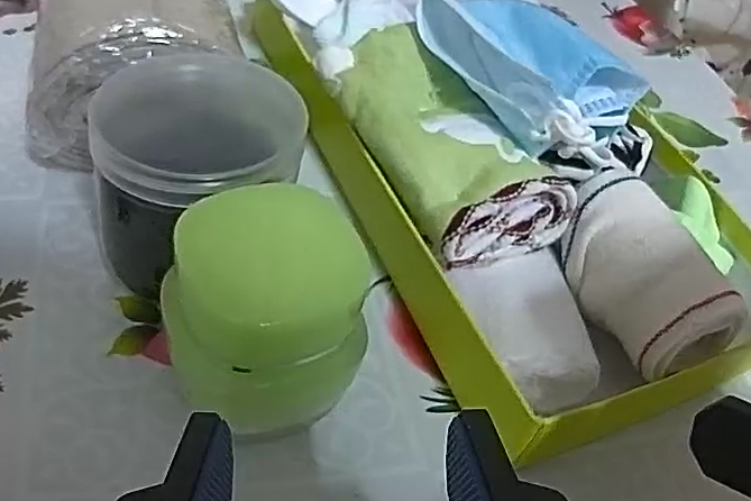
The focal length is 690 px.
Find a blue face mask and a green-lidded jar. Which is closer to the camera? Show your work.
Blue face mask: pixel (545, 79), depth ≈ 21.8 cm
Green-lidded jar: pixel (269, 276), depth ≈ 16.8 cm
Compare the depths: 16.8 < 21.8
Closer to the camera: green-lidded jar
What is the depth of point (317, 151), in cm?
30.3
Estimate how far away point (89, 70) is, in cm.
23.2
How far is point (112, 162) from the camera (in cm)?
19.4
